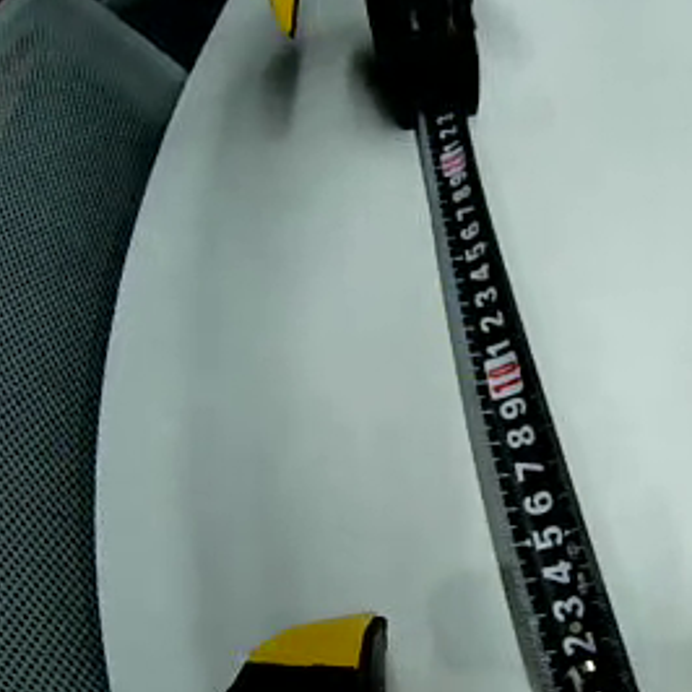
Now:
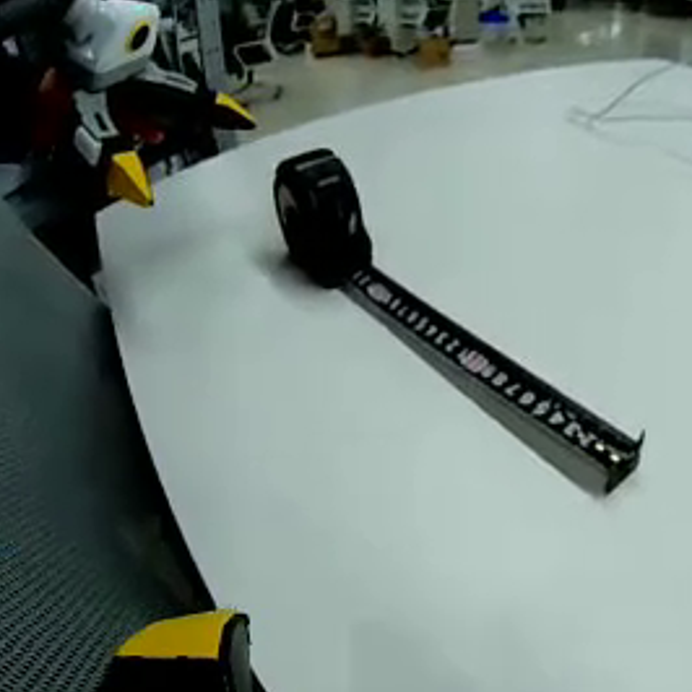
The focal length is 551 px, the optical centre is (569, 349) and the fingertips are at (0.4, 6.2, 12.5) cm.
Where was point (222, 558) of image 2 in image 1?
[118, 523]
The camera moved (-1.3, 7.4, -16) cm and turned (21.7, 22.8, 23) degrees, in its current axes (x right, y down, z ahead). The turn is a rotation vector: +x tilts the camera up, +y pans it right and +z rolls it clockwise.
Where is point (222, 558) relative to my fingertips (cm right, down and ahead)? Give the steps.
Same point in image 1: (118, 523)
Lens distortion: too large to triangulate
Depth ≈ 19.1 cm
Right of the camera ≈ -14.9 cm
Down from the camera ≈ 9.0 cm
From the fingertips = (right, down, depth) − fingertips = (-14.9, 9.0, 19.1) − (0.4, 6.2, 12.5) = (-15.3, 2.8, 6.6) cm
Would closing now pinch that exact spot? no
